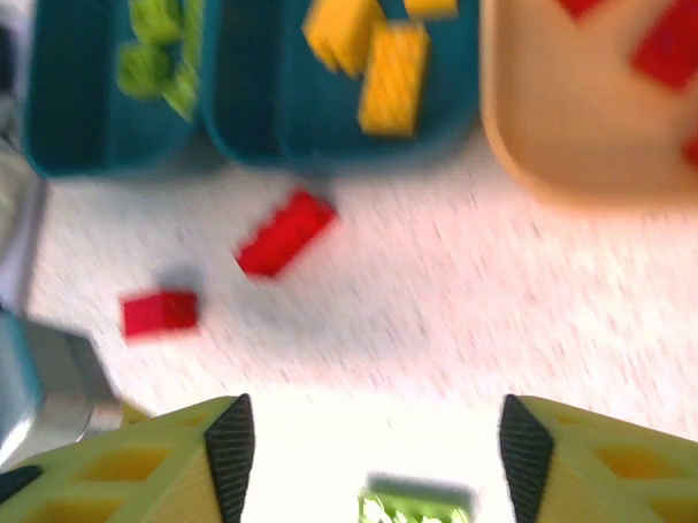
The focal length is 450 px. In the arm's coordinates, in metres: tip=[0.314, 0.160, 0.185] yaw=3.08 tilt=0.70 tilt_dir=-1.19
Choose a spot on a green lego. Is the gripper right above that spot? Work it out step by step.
Green lego: pixel (154, 8)
Going straight down, the gripper lands at: (480, 360)
Error right in the image ≈ -0.231 m
Error up in the image ≈ 0.265 m
Image right, in the arm's axes = (cos(yaw), sin(yaw)) = (cos(3.08), sin(3.08)) = (-0.998, 0.062)
Image up, in the arm's axes = (-sin(yaw), cos(yaw)) = (-0.062, -0.998)
Move = error right * image right + error up * image up = -0.231 * (-0.998, 0.062) + 0.265 * (-0.062, -0.998) = (0.214, -0.279) m
Goal = tip + move = (0.314, 0.160) + (0.214, -0.279) = (0.528, -0.119) m
Length of the move = sqrt(0.214^2 + (-0.279)^2) = 0.352 m
Lined up (within 0.02 m)? 0.352 >= 0.02, so no
